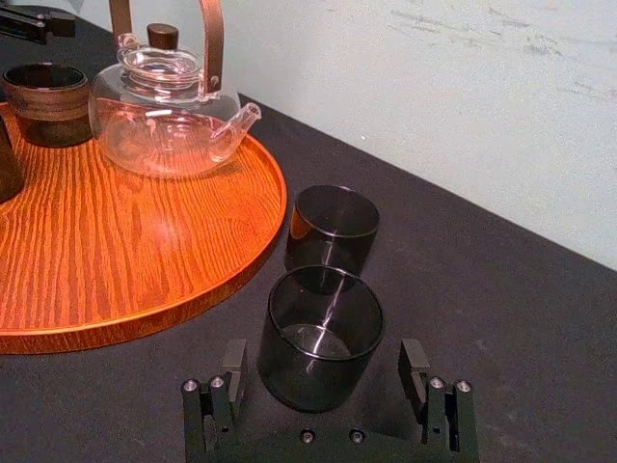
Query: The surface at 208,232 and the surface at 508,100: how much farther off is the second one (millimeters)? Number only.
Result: 68
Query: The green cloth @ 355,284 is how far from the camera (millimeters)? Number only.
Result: no green cloth visible
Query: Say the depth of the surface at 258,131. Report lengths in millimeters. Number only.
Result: 490
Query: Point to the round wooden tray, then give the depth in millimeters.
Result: 145,270, 277 mm
